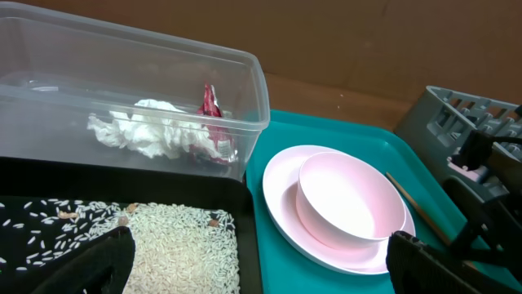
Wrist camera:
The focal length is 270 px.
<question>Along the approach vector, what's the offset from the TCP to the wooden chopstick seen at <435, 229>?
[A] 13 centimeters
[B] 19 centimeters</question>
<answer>B</answer>
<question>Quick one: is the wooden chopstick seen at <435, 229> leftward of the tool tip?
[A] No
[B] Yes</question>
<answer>A</answer>
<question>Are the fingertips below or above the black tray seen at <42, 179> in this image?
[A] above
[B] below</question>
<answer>B</answer>
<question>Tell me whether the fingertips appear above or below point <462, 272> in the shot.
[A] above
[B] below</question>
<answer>A</answer>
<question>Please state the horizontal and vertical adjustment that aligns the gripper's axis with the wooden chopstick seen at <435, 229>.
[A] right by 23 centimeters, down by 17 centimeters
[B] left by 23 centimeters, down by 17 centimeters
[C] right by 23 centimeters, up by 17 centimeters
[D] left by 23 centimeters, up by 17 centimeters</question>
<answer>A</answer>
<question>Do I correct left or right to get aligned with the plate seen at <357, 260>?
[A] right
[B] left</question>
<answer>A</answer>
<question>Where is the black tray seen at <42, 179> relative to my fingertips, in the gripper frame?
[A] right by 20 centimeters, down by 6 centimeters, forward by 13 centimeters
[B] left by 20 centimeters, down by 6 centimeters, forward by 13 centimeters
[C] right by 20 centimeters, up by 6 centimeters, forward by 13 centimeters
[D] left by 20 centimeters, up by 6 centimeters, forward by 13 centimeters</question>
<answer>B</answer>
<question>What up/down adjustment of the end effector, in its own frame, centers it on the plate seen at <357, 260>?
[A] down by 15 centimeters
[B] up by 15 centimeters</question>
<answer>A</answer>
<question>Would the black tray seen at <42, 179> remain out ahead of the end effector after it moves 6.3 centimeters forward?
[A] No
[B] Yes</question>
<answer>B</answer>
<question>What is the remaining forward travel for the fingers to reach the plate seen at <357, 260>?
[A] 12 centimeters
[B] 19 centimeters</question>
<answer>A</answer>
